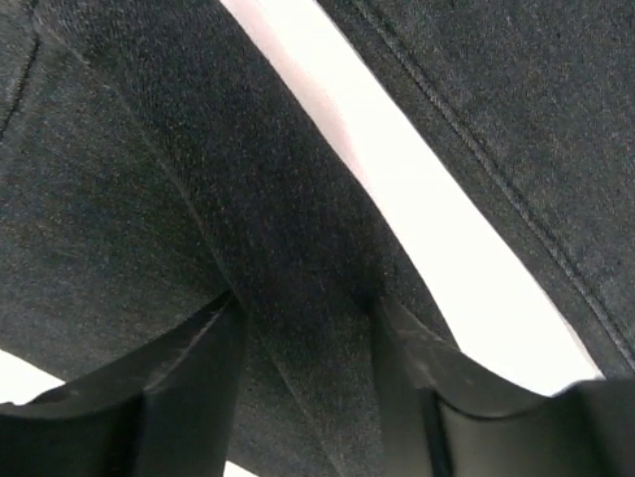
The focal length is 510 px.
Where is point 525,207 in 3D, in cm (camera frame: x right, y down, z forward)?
(6.2, -0.9, 15.1)

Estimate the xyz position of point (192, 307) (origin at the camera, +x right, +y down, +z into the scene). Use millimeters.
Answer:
(-37, 20, 151)

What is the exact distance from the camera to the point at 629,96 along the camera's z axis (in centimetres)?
14.1

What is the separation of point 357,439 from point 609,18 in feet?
0.48

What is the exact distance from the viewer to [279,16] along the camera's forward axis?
0.12 meters

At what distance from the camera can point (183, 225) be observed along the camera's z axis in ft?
0.46

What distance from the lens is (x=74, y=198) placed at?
136 millimetres

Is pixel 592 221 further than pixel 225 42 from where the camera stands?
Yes

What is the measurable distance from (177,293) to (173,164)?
40mm

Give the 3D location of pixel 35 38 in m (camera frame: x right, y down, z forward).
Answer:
(-0.066, -0.046, 0.119)

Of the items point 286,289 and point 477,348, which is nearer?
point 286,289

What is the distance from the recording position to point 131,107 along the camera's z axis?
0.12m

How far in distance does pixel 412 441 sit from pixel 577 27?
0.12 meters

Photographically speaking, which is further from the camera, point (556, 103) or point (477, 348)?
point (477, 348)

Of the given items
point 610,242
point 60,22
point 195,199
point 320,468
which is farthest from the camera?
point 320,468

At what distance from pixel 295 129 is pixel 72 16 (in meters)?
0.06

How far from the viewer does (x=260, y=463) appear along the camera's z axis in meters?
0.18

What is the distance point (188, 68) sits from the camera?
12.3 centimetres

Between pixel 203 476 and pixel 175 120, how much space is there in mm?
82

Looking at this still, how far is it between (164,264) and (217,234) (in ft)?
0.06

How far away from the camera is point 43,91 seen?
12.4cm

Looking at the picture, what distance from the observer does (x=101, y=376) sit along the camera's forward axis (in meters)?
0.09

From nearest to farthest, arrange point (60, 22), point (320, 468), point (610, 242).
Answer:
1. point (60, 22)
2. point (610, 242)
3. point (320, 468)
